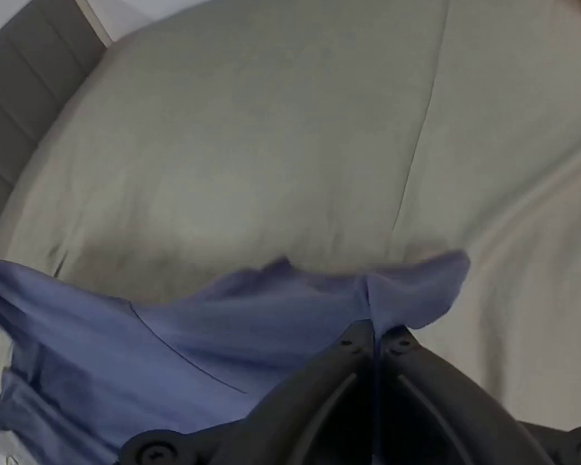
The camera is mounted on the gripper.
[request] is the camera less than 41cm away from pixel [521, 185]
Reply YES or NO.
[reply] YES.
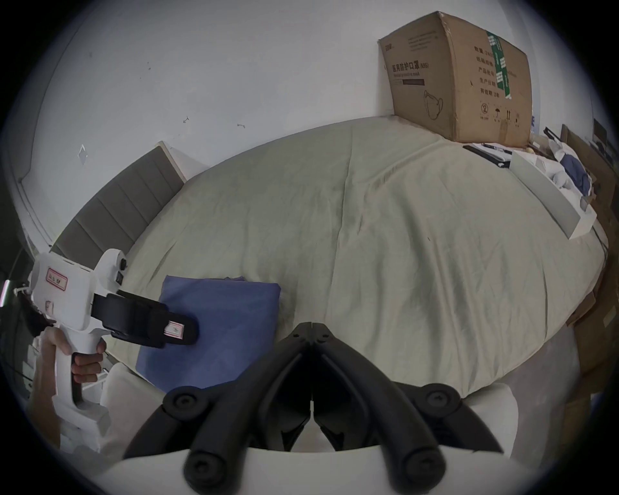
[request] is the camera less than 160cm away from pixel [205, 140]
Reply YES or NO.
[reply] YES.
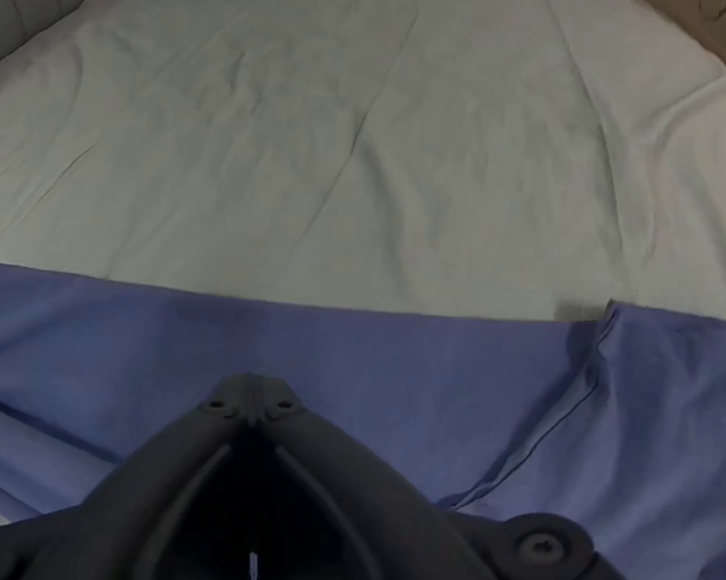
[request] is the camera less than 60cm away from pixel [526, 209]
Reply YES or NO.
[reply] YES.
